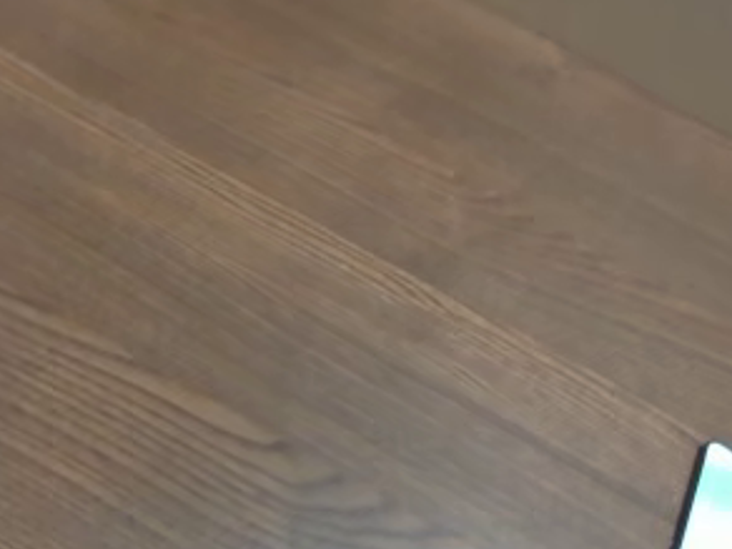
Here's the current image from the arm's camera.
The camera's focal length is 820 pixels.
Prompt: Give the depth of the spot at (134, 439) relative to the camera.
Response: approximately 43.5 centimeters

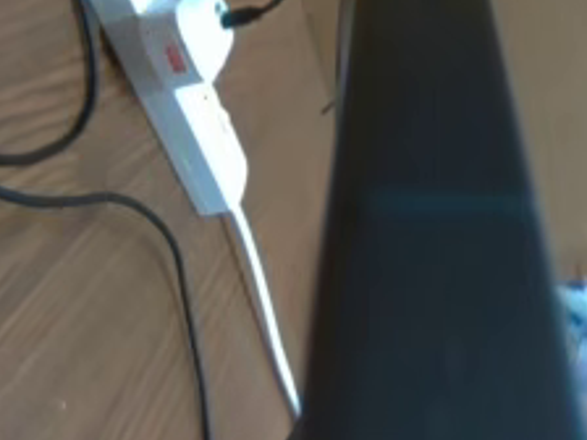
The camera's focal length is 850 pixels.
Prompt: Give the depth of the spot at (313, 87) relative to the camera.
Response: approximately 90.0 centimeters

